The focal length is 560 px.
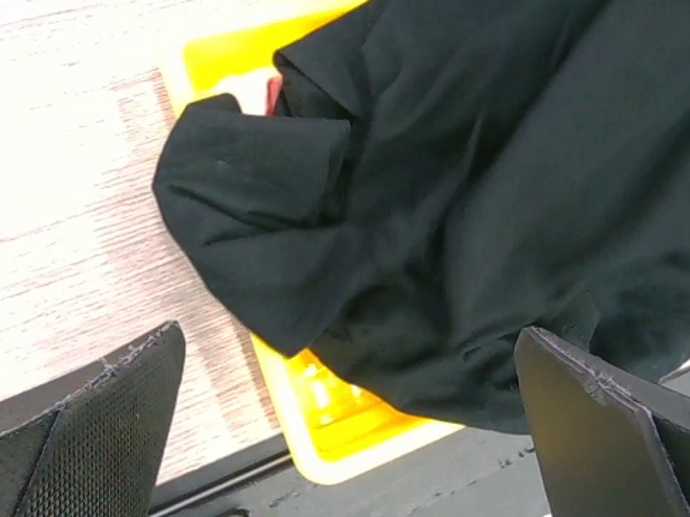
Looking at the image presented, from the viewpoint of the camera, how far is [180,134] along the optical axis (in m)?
0.256

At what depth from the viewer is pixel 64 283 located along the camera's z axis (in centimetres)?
31.7

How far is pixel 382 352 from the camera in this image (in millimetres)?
274

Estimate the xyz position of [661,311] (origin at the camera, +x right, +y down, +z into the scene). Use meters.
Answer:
(0.163, 0.027, 0.277)

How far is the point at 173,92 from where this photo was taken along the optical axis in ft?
0.898

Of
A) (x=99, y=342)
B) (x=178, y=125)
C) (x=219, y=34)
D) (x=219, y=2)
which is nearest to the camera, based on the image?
(x=178, y=125)

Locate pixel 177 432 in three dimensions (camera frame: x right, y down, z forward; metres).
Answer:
(-0.097, 0.101, 0.322)

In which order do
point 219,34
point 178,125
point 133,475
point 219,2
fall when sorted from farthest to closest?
point 219,2, point 219,34, point 178,125, point 133,475

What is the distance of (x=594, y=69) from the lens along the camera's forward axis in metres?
0.244

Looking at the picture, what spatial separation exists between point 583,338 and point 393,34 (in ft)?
0.573

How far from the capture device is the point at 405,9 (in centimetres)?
26.2

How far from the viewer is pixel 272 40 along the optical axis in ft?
0.982

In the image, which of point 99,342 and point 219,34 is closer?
point 219,34

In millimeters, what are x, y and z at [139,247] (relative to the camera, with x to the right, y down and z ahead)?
(-119, -6, 327)

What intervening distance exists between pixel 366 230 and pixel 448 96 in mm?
73

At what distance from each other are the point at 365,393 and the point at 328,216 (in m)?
0.116

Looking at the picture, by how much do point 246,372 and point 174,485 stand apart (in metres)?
0.076

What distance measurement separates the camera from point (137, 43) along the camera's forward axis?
0.336 metres

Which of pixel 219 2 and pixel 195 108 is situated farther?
pixel 219 2

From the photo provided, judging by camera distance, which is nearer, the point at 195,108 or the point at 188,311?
the point at 195,108

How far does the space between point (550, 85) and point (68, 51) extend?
0.879ft

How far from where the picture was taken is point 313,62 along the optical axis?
0.878 ft

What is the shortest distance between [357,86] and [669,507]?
22.8 centimetres
